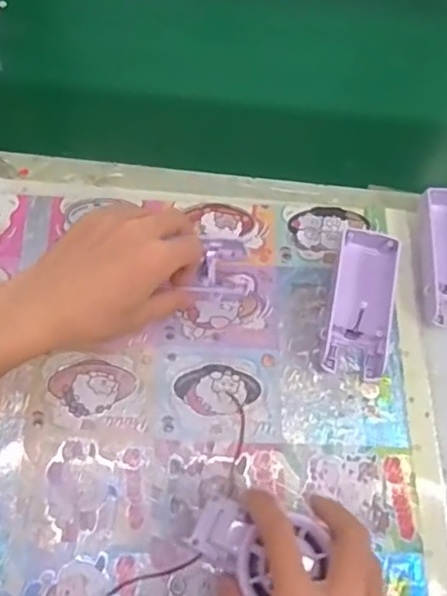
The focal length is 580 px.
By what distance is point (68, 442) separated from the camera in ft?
1.353

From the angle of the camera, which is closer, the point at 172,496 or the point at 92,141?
the point at 172,496

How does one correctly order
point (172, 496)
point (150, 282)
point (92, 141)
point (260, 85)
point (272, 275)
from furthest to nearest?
point (260, 85)
point (92, 141)
point (272, 275)
point (172, 496)
point (150, 282)

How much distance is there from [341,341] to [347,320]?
17mm

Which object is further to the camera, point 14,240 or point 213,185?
point 213,185

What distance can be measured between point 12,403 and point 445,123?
0.594 m

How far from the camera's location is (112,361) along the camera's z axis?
1.414ft

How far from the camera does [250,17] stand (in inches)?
26.01

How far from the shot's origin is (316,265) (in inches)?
18.43

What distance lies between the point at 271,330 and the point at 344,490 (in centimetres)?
12.0

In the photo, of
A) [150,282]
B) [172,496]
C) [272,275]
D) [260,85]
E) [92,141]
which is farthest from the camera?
[260,85]

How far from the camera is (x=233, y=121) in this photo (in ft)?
2.174

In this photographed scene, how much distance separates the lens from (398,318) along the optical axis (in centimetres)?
46.3

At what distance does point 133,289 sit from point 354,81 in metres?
0.495

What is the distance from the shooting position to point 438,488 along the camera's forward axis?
43.0 cm

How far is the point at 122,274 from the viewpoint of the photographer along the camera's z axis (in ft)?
1.146

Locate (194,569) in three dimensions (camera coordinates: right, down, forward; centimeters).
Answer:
(-2.0, 17.6, 40.1)

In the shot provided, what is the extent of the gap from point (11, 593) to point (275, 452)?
19.6 centimetres

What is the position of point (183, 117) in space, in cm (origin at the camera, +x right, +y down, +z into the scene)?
(-4.6, -21.0, 65.3)

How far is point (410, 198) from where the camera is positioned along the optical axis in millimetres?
494

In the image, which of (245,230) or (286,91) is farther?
(286,91)

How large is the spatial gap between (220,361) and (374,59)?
468 mm

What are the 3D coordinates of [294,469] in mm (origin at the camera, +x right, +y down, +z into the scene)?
(48, 118, 426)
